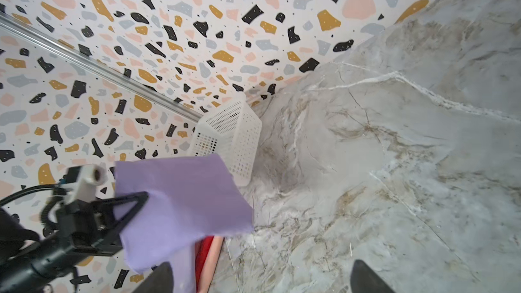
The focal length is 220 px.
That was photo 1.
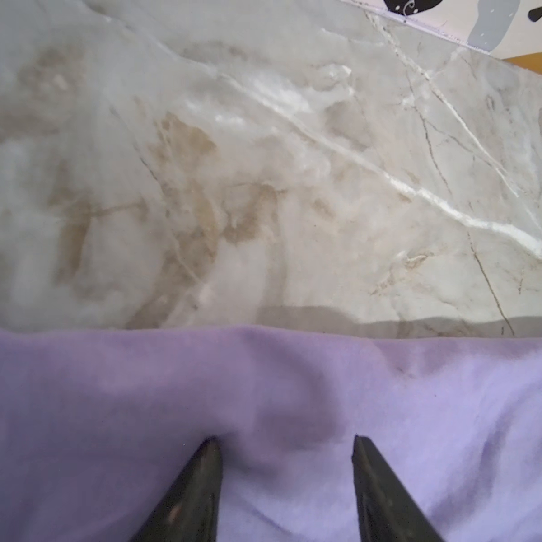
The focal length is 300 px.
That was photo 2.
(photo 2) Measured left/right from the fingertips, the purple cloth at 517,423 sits 10.9 centimeters right.
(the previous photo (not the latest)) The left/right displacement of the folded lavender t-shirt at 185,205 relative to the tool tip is 11.4 centimeters left.
